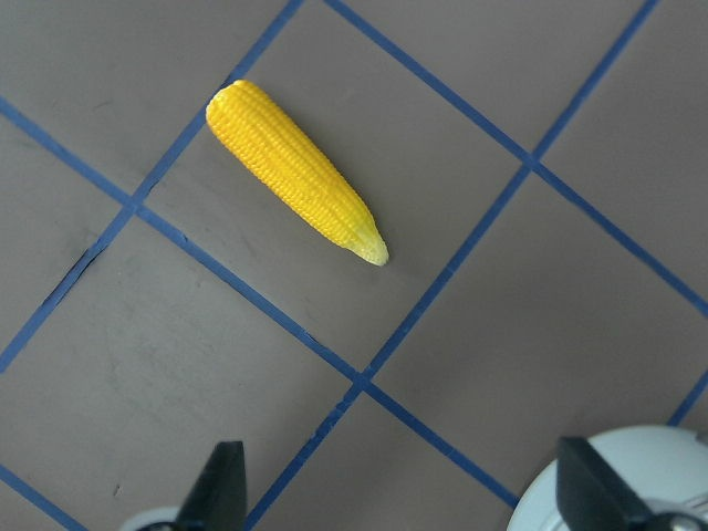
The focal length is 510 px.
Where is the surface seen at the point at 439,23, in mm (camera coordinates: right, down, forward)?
(69, -206, 437)

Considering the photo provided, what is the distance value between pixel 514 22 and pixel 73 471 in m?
0.528

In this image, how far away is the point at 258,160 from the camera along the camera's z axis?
0.388 m

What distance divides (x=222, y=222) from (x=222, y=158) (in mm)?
53

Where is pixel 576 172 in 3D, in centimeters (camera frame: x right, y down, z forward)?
(19.0, -8.1, 44.5)

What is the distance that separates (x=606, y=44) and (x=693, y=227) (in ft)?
0.584

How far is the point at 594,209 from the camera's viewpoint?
0.446 m

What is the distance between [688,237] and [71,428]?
1.805 feet

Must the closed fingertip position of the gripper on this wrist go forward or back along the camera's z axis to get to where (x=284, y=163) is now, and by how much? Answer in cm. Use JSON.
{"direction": "forward", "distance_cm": 22.4}

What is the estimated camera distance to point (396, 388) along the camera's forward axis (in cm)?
43.4

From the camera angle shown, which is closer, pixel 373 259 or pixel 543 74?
pixel 373 259

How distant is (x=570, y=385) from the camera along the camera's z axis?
444mm

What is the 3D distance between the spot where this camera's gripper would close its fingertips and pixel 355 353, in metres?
0.272

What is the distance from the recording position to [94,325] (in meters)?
0.417

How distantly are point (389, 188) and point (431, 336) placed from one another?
13.1 centimetres

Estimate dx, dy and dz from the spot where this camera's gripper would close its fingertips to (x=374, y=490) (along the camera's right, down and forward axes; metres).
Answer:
(0.001, 0.133, 0.272)

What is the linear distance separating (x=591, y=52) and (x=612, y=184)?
11.6cm

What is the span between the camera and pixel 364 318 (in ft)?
1.420

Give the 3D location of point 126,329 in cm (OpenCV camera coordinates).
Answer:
(-19.0, 5.3, 41.9)

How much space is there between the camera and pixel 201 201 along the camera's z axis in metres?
0.424

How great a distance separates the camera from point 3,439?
0.412 meters

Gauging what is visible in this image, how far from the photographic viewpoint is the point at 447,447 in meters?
0.436

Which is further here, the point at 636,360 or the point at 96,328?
the point at 636,360

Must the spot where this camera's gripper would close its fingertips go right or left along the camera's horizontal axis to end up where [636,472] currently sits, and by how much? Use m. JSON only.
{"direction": "right", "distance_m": 0.179}

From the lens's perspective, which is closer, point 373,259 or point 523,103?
point 373,259
